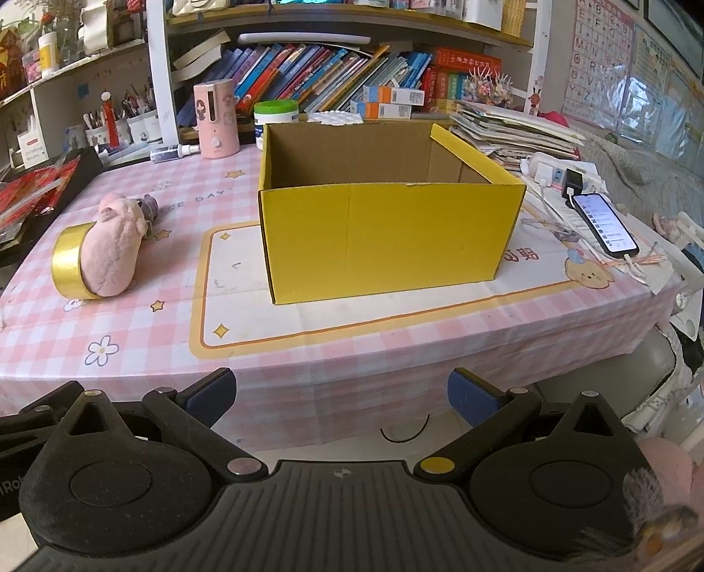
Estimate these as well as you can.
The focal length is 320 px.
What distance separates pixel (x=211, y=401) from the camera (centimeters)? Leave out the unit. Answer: 10.7
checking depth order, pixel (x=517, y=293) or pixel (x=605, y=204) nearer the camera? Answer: pixel (x=517, y=293)
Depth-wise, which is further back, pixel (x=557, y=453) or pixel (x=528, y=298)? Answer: pixel (x=528, y=298)
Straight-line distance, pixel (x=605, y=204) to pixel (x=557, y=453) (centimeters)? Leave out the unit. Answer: 65.3
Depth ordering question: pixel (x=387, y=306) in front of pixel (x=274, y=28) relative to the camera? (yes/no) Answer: Yes.
